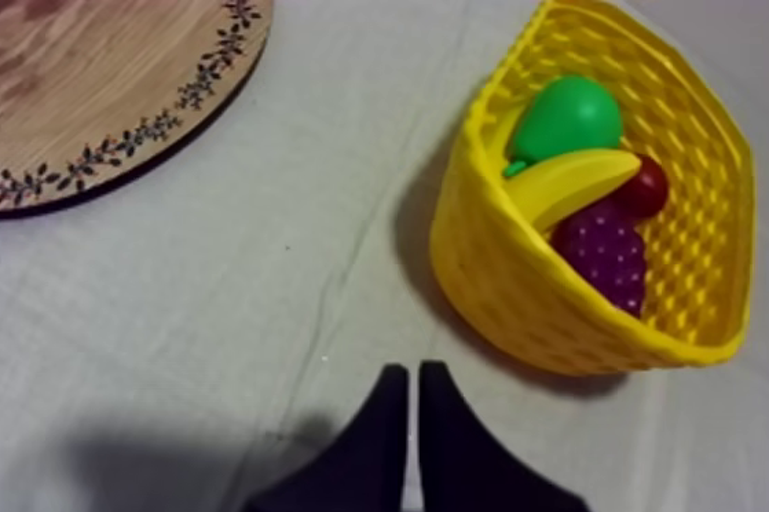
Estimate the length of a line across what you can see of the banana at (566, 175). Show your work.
Actual span ≈ 3.2 cm
Opposite edges: (555, 158), (586, 205)
Span in pixels = sqrt((586 - 555)^2 + (205 - 158)^2) = 56 px
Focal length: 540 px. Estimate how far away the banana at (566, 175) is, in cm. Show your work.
Depth = focal length * actual span / span in pixels = 540 * 3.2 / 56 = 30.9 cm
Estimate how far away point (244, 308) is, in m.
0.250
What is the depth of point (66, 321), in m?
0.209
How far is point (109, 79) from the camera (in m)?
0.259
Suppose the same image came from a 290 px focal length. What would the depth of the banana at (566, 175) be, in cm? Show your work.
Depth = focal length * actual span / span in pixels = 290 * 3.2 / 56 = 16.6 cm
